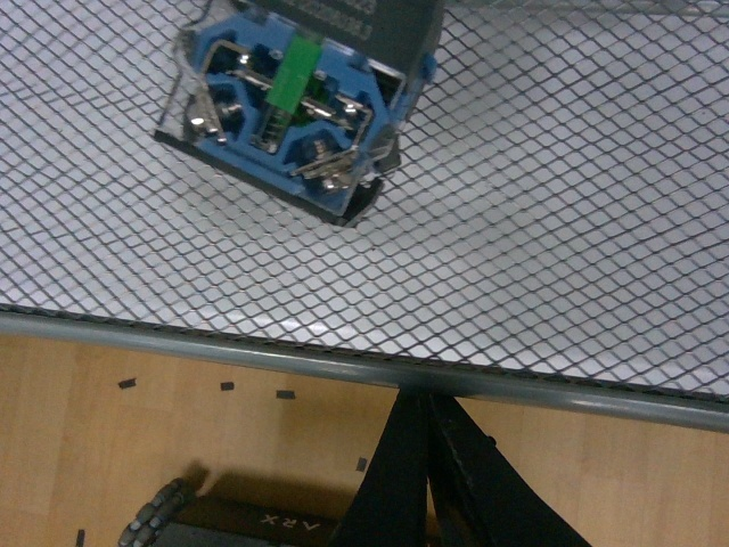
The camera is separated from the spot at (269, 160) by 3.5 in.
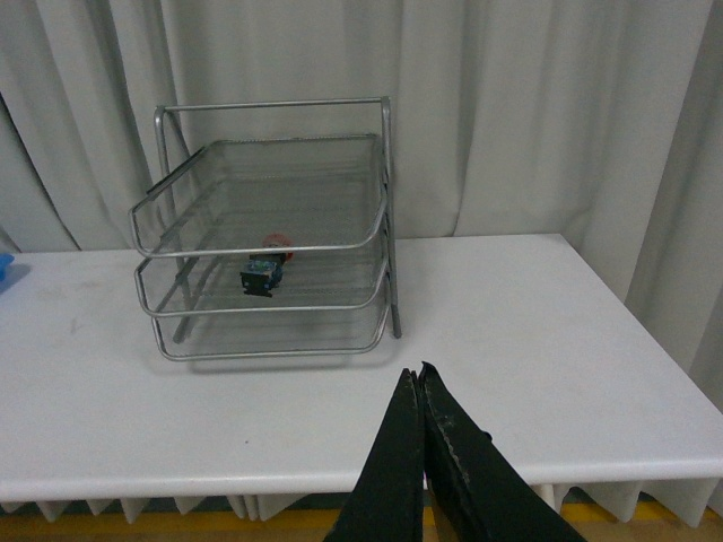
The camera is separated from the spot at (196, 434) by 17.0 in.
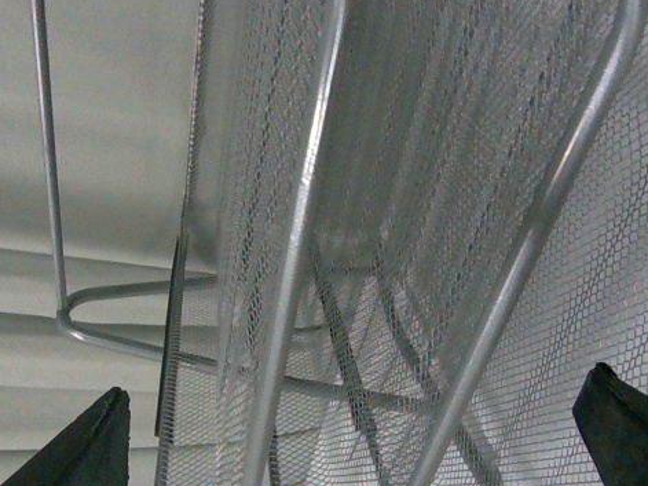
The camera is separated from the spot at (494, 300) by 5.5 in.
